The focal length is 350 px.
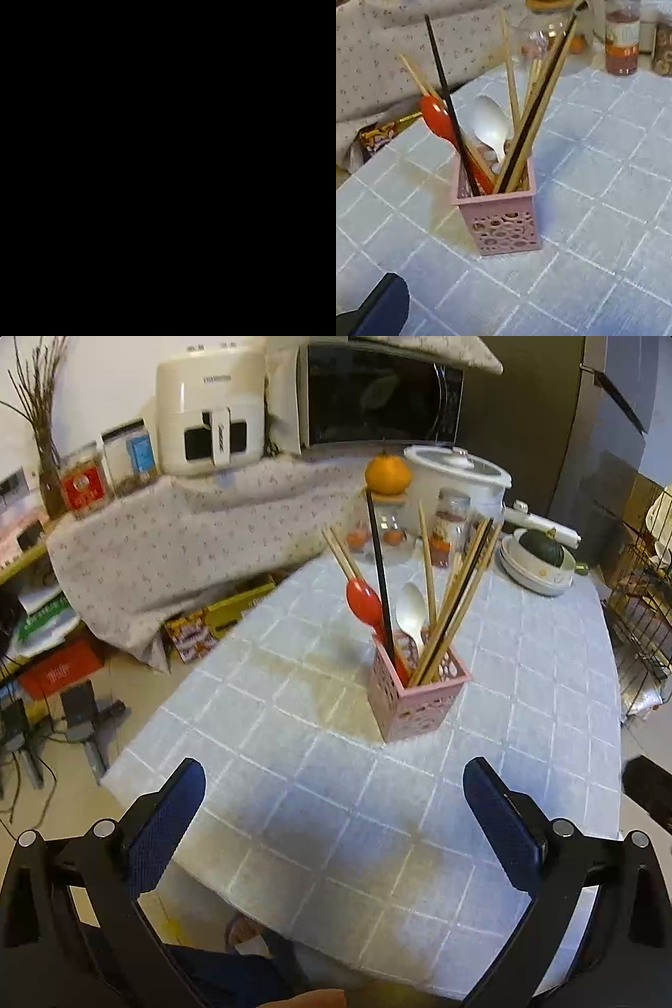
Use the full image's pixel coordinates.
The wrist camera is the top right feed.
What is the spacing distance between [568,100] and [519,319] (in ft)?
1.125

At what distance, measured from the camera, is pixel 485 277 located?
36.5cm

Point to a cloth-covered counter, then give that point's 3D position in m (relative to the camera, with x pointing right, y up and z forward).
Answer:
(372, 52), at (-0.302, 0.258, 0.732)

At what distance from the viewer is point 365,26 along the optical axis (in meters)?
0.693

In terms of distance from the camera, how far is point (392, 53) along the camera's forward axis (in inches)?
29.43

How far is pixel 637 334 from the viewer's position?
0.950 feet

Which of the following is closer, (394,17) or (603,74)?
(603,74)

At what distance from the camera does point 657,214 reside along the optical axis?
0.375 m

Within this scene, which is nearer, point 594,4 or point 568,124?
point 568,124

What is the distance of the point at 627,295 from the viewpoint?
31.9 centimetres

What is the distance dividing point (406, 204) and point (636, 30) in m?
0.429

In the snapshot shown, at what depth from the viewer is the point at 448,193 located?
45.4 centimetres

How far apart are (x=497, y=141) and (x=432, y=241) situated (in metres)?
0.149

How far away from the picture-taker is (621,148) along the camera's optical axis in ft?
1.483

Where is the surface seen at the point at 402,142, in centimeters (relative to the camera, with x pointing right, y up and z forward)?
(-16.2, 4.0, 54.4)

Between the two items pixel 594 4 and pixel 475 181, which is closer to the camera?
pixel 475 181

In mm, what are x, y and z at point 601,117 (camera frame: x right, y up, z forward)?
(141, 74, 499)

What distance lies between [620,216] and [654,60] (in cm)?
31.4
